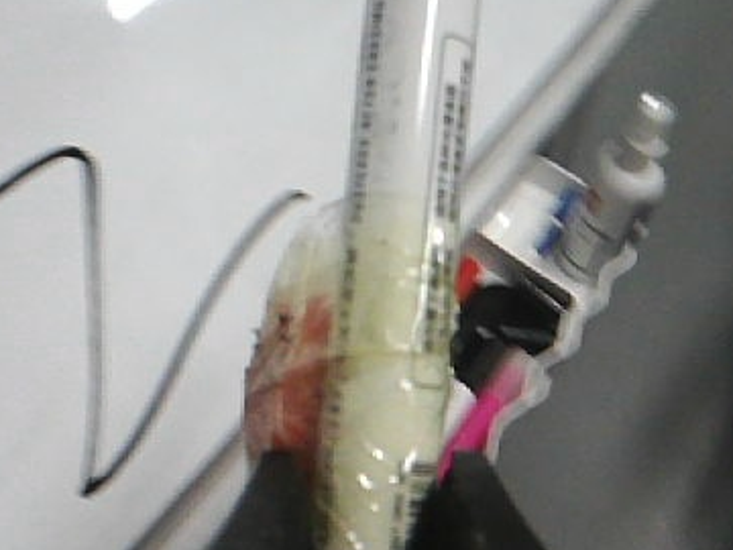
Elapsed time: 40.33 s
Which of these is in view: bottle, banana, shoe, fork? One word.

Bottle

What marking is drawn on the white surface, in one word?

Line

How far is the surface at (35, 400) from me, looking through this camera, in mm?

about 282 mm

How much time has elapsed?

40.33 s

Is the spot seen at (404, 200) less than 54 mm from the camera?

no

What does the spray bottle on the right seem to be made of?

It seems to be made of plastic.

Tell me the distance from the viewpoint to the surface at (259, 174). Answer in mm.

about 338 mm

